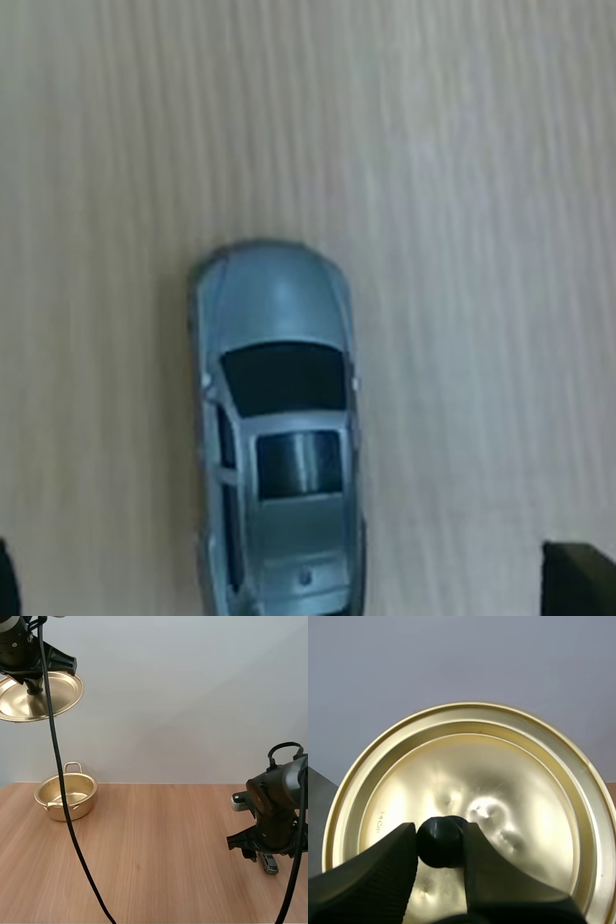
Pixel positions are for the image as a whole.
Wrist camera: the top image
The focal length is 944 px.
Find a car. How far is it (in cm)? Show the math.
Position in the image: (277, 450)
Edge pixels: (201, 449), (358, 444)
Span in pixels = √((358 - 201)² + (449 - 444)²) = 157 px
Real span ≈ 2.5 cm
Distance from the camera = focal length × real span / span in pixels = 944 × 2.5 / 157 = 15.0 cm
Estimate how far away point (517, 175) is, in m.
0.186
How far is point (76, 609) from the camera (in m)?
0.158
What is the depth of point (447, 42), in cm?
18.2
